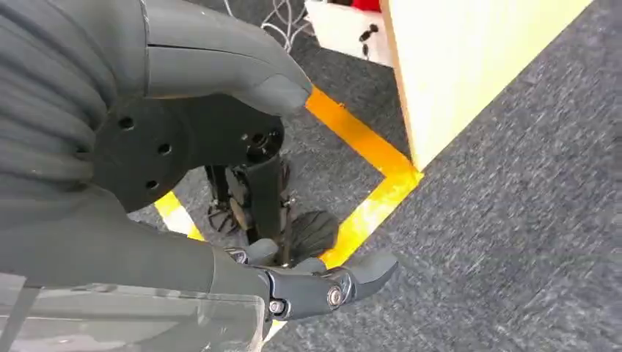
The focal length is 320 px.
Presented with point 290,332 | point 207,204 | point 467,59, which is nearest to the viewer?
point 467,59

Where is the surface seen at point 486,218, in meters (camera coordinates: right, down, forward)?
(0.308, 0.070, 0.555)

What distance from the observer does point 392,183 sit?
2.123 feet

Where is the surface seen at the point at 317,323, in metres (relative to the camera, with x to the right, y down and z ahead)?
(0.012, 0.268, 0.585)

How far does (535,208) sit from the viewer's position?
1.746ft

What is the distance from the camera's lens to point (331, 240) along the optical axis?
630mm

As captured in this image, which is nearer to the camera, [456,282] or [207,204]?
[456,282]

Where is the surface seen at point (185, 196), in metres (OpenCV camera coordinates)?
(-0.328, 0.046, 0.824)

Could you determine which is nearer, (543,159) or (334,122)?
(543,159)

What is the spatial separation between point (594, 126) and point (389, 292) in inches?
18.03

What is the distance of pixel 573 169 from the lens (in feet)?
1.747

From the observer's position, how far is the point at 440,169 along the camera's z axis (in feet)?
2.017

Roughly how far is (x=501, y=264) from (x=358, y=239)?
9.72 inches

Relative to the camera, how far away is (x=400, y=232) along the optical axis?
60.2 cm

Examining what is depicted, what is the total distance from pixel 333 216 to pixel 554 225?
37.8cm

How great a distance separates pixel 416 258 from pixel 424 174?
164 mm

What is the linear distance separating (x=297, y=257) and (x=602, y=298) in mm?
489

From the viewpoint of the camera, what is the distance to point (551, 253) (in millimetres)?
503

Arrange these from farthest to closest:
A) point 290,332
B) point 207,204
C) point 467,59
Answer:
1. point 207,204
2. point 290,332
3. point 467,59

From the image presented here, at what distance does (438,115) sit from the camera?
20.27 inches

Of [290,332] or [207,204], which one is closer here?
[290,332]

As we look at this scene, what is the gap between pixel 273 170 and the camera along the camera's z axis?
0.398m

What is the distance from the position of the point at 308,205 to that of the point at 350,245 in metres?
0.131
